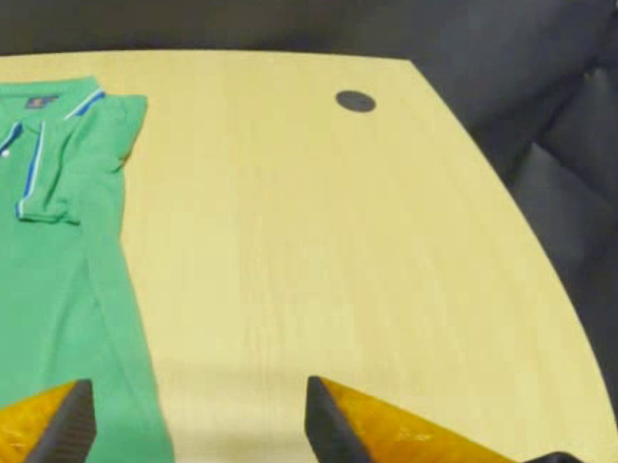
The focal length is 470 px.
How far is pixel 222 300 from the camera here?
33.6cm

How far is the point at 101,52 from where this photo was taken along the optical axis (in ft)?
1.97

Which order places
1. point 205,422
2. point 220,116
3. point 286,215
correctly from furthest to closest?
point 220,116, point 286,215, point 205,422

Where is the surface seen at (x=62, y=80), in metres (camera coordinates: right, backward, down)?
(-0.317, -0.514, -0.225)

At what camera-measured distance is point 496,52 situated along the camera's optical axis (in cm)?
73.0

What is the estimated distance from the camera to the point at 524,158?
3.093 ft

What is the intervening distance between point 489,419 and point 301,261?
0.21 m

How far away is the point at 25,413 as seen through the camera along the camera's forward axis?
107 mm

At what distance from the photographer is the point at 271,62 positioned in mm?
649

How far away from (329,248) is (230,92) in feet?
0.98

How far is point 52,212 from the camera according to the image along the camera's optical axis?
350 millimetres

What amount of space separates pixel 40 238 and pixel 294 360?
9.15 inches

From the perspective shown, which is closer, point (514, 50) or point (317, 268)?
point (317, 268)

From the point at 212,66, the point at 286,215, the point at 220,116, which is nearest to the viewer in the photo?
the point at 286,215

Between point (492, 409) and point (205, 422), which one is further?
point (492, 409)

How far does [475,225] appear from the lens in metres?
0.45

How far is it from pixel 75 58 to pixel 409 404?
2.179 feet

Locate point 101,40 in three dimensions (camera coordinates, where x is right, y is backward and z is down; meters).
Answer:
(-0.299, -0.584, -0.324)

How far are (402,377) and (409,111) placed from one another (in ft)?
1.38

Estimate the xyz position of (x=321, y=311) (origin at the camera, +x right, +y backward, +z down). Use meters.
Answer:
(0.011, -0.345, 0.068)

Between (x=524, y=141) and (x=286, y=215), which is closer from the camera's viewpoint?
(x=286, y=215)

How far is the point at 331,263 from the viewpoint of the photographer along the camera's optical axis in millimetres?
381

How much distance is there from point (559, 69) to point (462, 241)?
62.1 centimetres
